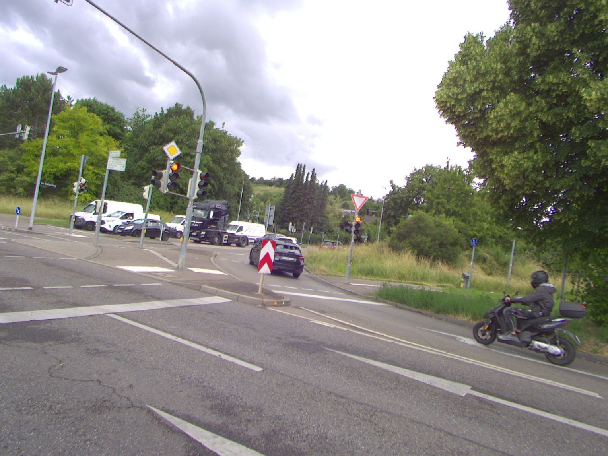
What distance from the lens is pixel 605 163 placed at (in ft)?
27.8

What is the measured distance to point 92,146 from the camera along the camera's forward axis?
46.3 meters

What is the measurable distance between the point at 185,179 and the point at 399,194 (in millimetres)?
29477

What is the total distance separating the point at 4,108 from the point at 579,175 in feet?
187

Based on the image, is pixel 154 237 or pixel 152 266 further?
pixel 154 237

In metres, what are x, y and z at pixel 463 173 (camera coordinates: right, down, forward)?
(13.89, -4.55, 34.91)

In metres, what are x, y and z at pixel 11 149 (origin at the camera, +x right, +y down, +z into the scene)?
(-38.25, -9.86, 50.23)

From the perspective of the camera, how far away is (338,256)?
83.5 feet

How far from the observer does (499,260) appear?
94.8 ft

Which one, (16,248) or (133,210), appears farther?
(133,210)

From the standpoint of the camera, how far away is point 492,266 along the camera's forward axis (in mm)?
27921

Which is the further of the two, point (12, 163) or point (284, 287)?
point (12, 163)

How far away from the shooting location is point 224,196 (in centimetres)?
6386

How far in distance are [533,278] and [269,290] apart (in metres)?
24.8

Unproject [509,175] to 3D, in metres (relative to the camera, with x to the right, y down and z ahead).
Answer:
(4.97, -1.22, 9.70)

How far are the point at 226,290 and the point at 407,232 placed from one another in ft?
68.6

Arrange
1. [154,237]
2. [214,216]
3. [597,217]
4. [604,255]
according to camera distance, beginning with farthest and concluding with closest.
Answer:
[214,216] → [154,237] → [604,255] → [597,217]

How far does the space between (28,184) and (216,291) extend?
45743 mm

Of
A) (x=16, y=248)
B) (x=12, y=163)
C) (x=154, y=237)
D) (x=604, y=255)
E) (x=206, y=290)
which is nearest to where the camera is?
(x=206, y=290)

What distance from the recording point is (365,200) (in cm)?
1803

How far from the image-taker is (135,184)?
179ft

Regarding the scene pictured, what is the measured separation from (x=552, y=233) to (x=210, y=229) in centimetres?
2567

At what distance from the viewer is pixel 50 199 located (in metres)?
45.7
